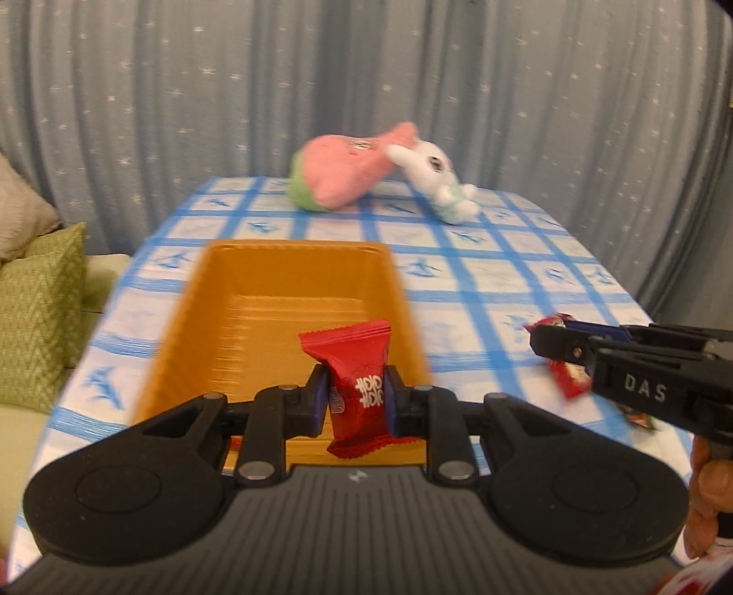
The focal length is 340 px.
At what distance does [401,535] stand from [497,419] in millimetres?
48

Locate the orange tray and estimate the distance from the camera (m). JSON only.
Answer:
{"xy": [275, 293], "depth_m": 0.402}

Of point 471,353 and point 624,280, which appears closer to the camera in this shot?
point 471,353

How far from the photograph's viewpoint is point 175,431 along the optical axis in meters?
0.079

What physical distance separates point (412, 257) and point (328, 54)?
56.0 cm

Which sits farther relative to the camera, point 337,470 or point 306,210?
point 306,210

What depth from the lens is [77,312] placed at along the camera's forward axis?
26.48 inches

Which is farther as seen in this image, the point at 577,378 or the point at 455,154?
the point at 455,154

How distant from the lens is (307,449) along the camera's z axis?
24.4 centimetres

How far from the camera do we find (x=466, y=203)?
572 millimetres

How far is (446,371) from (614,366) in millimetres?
220

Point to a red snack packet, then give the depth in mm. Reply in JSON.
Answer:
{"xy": [353, 375], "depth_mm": 131}

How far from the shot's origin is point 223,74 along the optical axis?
0.631 metres

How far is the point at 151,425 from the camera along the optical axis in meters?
0.073

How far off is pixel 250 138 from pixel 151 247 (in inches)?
15.94

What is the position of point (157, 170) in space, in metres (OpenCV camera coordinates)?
(-0.531, -0.317, 0.759)

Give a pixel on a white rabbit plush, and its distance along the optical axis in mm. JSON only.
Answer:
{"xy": [440, 181], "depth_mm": 548}

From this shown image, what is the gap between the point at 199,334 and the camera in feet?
0.976

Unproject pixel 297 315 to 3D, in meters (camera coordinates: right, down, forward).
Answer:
(-0.068, 0.029, 0.385)

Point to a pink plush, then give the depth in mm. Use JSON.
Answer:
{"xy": [348, 170], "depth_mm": 545}

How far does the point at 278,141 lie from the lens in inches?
29.83
